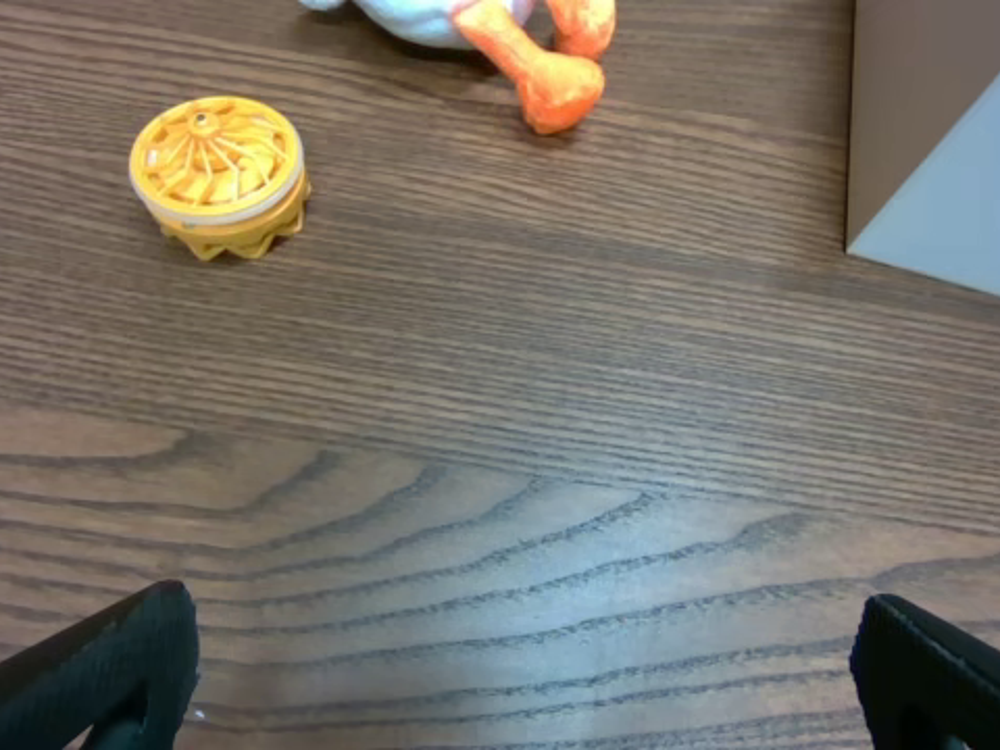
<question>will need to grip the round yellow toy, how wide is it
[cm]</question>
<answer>Measured across, the round yellow toy comes to 5 cm.</answer>
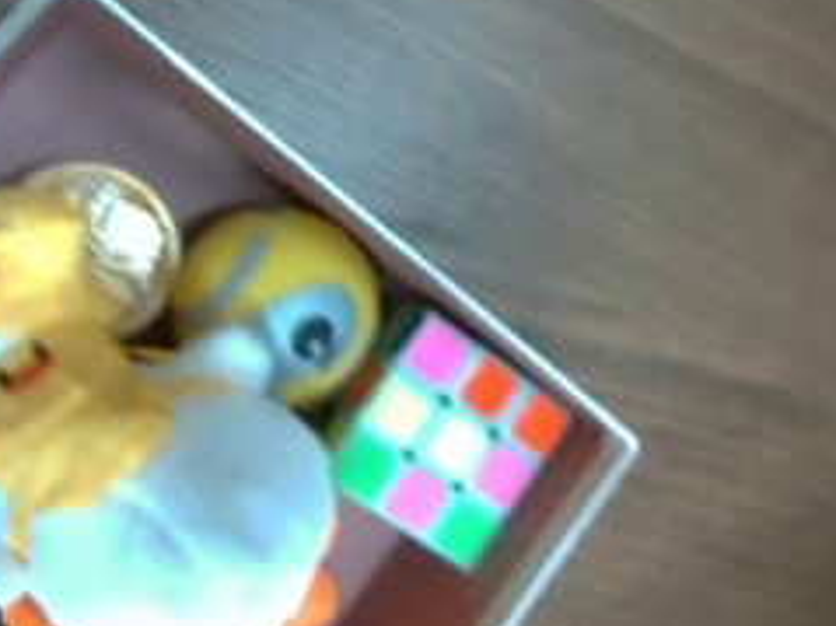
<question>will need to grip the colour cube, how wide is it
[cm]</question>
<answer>Measured across, the colour cube comes to 6 cm.</answer>
